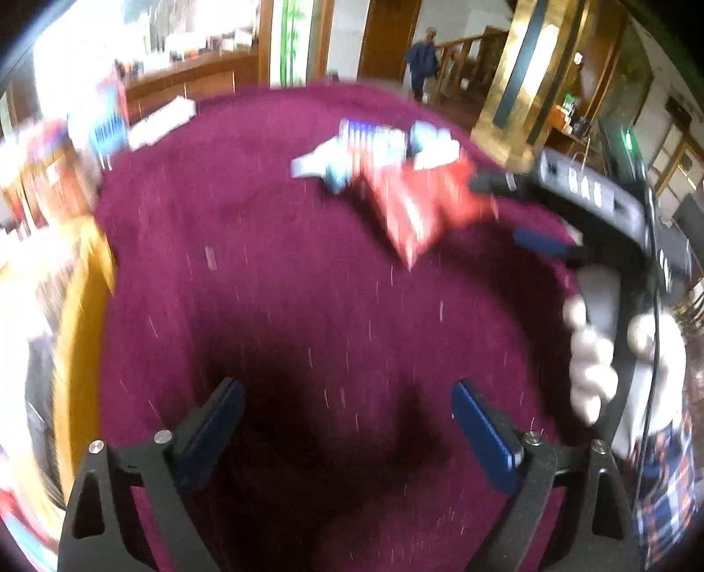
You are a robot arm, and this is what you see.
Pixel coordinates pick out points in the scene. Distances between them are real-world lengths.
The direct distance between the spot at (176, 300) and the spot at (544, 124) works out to 2388 millimetres.
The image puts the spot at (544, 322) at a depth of 190 millimetres.
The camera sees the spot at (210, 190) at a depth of 230 millimetres.
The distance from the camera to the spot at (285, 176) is 253 millimetres.
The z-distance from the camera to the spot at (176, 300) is 161 millimetres.
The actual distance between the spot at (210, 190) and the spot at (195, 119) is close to 282 millimetres.
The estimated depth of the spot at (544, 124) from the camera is 1296 millimetres.
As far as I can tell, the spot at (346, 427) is 134 millimetres from the camera.
